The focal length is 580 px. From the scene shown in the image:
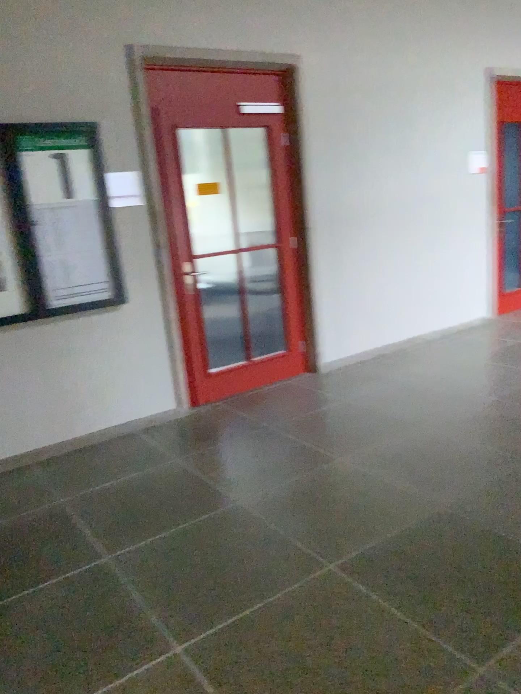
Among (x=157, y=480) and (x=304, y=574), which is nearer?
(x=304, y=574)

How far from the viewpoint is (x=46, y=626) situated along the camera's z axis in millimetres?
2107

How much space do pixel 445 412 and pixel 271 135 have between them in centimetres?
242

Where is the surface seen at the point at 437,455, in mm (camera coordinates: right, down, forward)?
(964, 631, 3135)

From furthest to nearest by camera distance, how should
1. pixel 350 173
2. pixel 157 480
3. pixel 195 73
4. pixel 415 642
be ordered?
1. pixel 350 173
2. pixel 195 73
3. pixel 157 480
4. pixel 415 642

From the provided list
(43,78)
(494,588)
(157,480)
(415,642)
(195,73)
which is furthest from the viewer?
(195,73)

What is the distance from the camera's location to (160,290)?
13.4ft

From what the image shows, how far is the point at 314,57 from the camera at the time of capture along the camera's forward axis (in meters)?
4.52

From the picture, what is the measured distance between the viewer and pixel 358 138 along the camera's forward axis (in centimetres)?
485

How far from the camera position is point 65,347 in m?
3.68

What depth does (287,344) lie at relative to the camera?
189 inches

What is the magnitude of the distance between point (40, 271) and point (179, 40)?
180cm

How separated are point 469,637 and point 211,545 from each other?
110cm

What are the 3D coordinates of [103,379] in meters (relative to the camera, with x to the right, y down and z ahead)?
(-1.04, 0.27, 3.86)

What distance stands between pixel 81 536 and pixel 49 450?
3.70ft

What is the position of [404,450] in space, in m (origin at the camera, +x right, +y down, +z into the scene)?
(0.81, 0.62, 3.24)

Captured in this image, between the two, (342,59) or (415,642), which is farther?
(342,59)

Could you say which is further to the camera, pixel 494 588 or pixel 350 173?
pixel 350 173

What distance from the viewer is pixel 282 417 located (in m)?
3.92

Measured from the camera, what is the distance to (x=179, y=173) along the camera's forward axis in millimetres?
4070

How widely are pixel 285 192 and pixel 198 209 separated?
741mm

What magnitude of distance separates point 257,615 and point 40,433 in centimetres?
215

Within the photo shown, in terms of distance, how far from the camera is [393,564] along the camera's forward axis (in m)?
2.27
